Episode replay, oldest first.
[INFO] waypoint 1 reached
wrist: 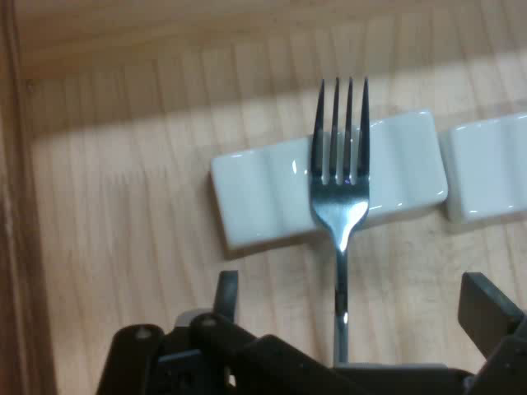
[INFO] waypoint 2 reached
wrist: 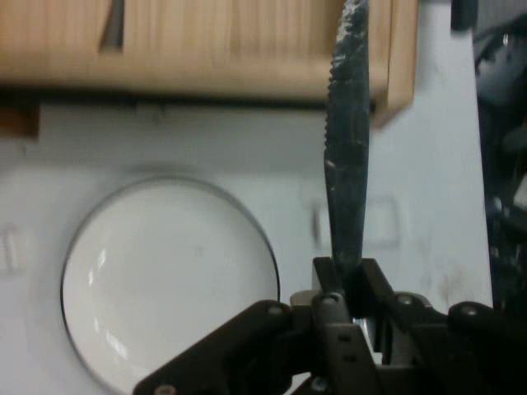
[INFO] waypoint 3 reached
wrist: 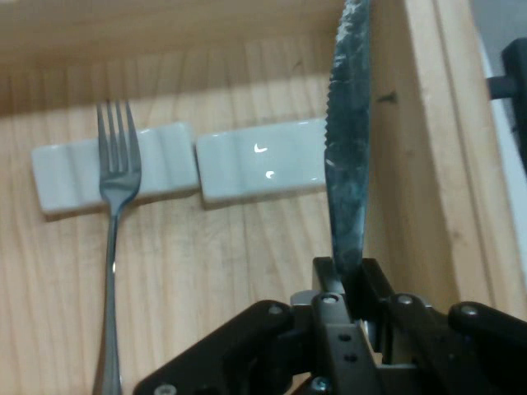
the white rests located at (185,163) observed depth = 33.1 cm
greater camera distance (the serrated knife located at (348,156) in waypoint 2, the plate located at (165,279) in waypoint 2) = The plate
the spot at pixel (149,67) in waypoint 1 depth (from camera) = 26.4 cm
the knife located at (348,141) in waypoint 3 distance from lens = 16.7 cm
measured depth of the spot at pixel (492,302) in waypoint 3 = 24.1 cm
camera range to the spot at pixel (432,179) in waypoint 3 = 25.9 cm
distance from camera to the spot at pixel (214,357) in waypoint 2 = 11.2 cm
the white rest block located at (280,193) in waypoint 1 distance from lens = 23.1 cm
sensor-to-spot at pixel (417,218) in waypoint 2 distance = 42.1 cm
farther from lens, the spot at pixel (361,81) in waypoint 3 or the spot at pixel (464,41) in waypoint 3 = The spot at pixel (464,41) in waypoint 3
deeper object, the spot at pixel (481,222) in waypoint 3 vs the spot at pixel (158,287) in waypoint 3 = The spot at pixel (158,287) in waypoint 3
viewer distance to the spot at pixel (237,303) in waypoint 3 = 33.4 cm
